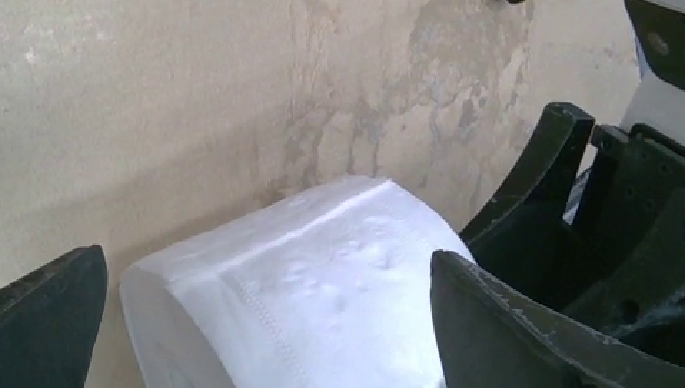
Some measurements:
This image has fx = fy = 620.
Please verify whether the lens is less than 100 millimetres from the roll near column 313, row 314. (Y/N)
N

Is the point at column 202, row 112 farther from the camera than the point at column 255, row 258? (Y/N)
Y

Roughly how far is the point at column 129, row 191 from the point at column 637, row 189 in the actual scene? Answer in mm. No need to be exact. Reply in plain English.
The distance separating the point at column 129, row 191 and the point at column 637, row 189 is roughly 197 millimetres.

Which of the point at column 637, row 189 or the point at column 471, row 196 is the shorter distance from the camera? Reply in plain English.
Between the point at column 471, row 196 and the point at column 637, row 189, the nearer to the camera turns out to be the point at column 637, row 189.

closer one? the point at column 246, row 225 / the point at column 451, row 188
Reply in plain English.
When the point at column 246, row 225 and the point at column 451, row 188 are compared by distance to the camera, the closer is the point at column 246, row 225.

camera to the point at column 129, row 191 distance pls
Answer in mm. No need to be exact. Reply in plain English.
The point at column 129, row 191 lies at roughly 252 millimetres from the camera.

